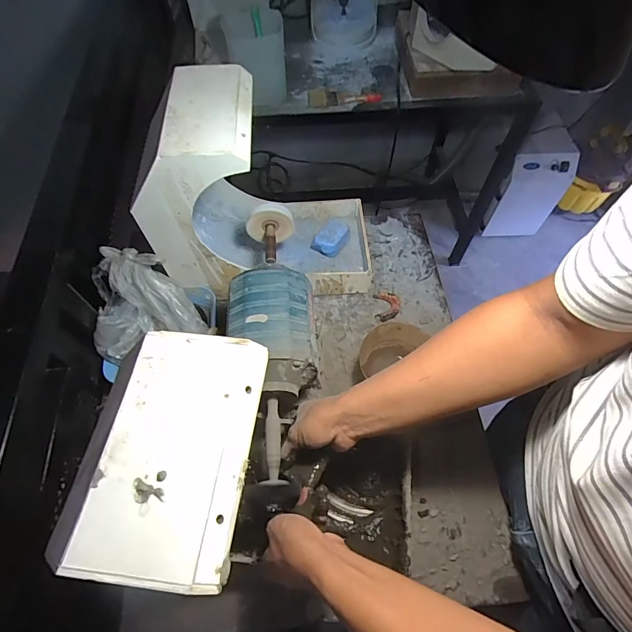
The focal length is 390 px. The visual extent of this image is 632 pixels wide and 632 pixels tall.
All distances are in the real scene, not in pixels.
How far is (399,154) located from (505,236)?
58.2 cm

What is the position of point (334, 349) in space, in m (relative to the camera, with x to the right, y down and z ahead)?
(0.034, 0.061, 0.706)

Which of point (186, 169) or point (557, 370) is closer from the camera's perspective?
point (557, 370)

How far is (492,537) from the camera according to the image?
55.8cm

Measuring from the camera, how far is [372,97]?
3.523 ft

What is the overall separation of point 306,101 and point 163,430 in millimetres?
1017

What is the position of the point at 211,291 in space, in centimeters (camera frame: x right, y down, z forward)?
(-19.1, -4.5, 71.3)

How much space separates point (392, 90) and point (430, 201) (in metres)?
0.739

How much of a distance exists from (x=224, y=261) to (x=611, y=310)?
1.714 feet

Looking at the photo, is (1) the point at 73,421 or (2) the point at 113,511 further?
(1) the point at 73,421

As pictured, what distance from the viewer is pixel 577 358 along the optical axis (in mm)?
375

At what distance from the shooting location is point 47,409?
0.601m

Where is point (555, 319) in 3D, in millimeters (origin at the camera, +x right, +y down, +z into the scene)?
(229, 3, 371)

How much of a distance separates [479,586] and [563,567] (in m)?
0.194

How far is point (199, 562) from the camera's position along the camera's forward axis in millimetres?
273

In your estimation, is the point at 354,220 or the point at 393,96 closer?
the point at 354,220

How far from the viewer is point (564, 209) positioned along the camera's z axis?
1.702 meters

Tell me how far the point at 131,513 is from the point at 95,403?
0.429 metres

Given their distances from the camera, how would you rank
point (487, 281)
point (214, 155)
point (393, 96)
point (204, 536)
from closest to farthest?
point (204, 536)
point (214, 155)
point (393, 96)
point (487, 281)

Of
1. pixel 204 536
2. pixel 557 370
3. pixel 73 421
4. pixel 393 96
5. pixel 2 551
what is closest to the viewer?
pixel 204 536

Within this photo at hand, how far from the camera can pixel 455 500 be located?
22.85 inches

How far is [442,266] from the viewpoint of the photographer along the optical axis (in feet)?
5.419

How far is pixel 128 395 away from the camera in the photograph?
327mm
